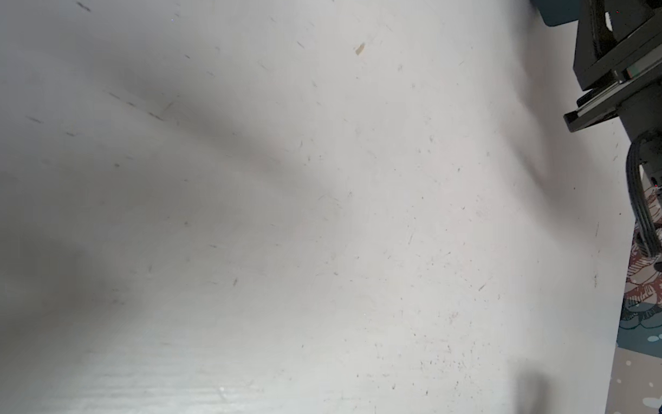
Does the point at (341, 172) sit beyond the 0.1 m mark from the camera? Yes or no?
Yes
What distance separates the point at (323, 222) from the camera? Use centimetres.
That's 17.4 cm.
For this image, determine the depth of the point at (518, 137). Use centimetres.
I'd estimate 29.6 cm.
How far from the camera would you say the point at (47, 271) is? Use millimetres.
Around 114 mm.
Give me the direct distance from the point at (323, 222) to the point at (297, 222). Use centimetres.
I'd say 1.4 cm.
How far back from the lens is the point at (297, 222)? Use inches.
It's about 6.5 in away.
